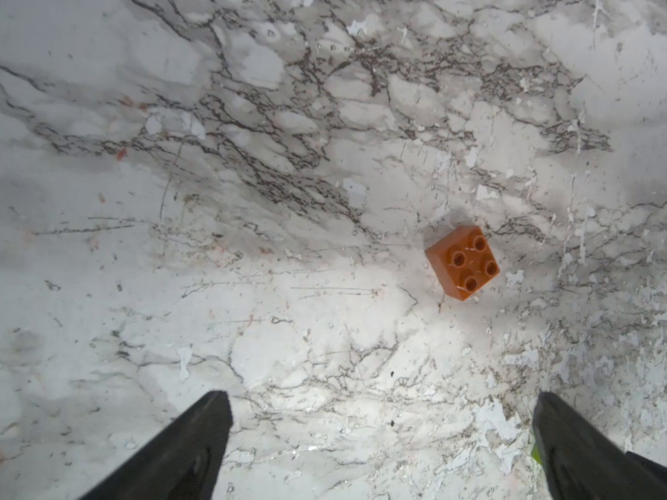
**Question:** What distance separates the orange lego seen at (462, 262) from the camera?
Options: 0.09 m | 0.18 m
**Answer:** 0.18 m

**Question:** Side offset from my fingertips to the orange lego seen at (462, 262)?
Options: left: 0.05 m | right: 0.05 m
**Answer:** right: 0.05 m

